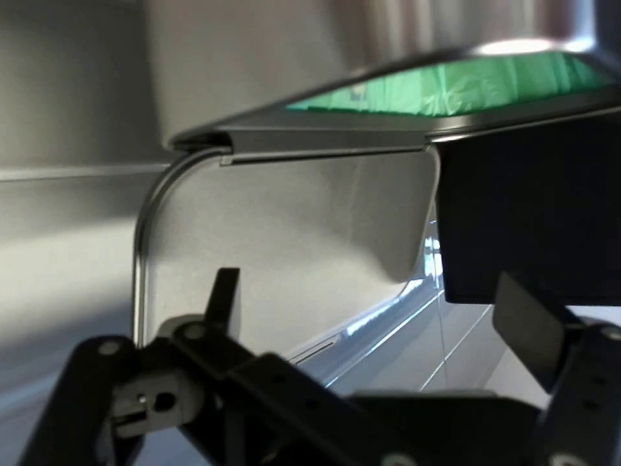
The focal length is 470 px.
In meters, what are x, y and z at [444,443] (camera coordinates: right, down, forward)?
(0.023, 0.037, 0.085)

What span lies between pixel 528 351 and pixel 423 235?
211 millimetres

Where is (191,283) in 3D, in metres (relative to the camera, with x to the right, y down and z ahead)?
(-0.046, 0.019, 0.179)

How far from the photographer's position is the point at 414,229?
33.8cm

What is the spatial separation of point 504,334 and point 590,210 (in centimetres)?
17.8

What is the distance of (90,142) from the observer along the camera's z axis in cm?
24.7

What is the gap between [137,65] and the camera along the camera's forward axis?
27.0cm

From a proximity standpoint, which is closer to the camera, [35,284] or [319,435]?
[319,435]

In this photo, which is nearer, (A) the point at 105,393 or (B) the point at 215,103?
(A) the point at 105,393

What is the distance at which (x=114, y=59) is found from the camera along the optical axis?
25.8 centimetres

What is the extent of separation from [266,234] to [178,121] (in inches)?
3.22

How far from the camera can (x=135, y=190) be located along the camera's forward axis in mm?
271

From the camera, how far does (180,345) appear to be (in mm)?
108

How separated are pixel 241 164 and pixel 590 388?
130mm

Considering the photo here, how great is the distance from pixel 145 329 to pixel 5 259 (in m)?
0.096

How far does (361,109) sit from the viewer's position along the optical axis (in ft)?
0.784

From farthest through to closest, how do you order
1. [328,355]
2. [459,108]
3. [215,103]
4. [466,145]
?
[328,355], [466,145], [459,108], [215,103]

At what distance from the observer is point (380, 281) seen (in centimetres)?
31.8

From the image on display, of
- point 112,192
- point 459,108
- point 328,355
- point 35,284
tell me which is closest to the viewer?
point 35,284

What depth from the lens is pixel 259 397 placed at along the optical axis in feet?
0.279

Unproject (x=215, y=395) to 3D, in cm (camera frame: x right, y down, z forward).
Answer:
(-2.0, 3.4, 9.8)

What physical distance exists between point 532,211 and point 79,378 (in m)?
0.294
